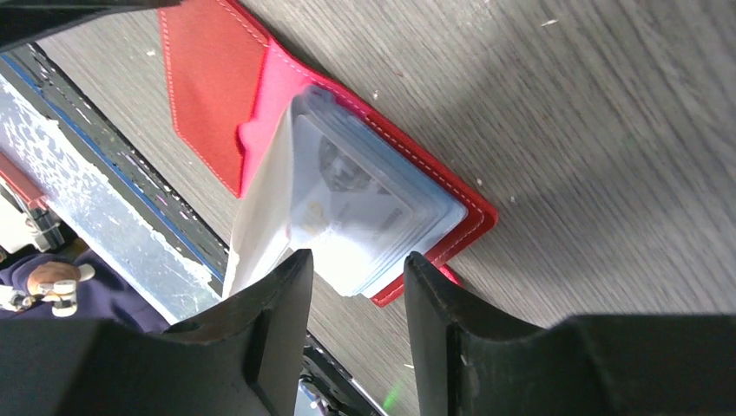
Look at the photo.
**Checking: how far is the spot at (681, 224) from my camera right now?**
around 9.7 cm

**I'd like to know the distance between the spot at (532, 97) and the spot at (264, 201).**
around 9.9 cm

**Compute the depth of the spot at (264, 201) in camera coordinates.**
around 14.5 cm

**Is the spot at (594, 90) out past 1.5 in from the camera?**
yes

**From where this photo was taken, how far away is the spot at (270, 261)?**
around 15.2 cm

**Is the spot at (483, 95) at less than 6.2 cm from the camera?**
no

